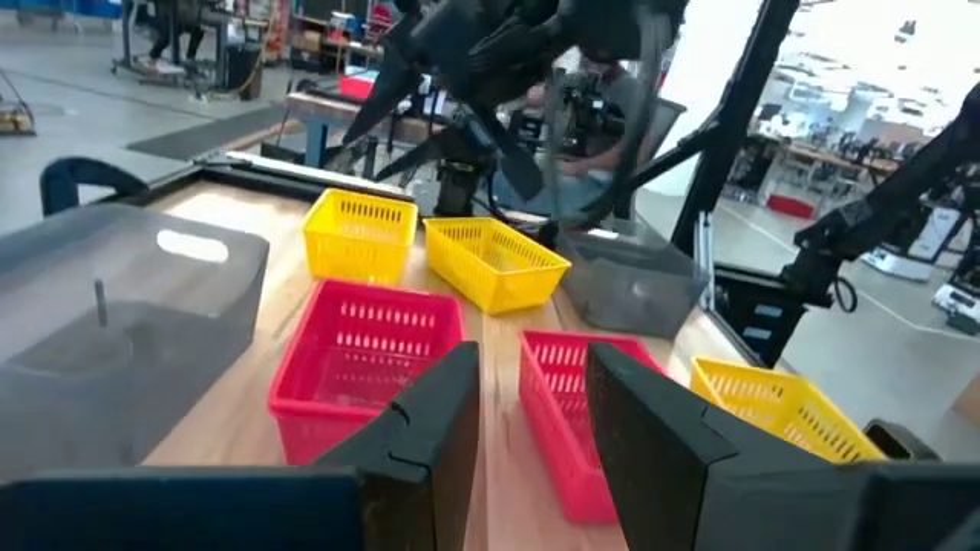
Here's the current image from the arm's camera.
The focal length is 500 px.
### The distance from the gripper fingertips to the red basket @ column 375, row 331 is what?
31.7 cm

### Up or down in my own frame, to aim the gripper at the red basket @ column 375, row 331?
down

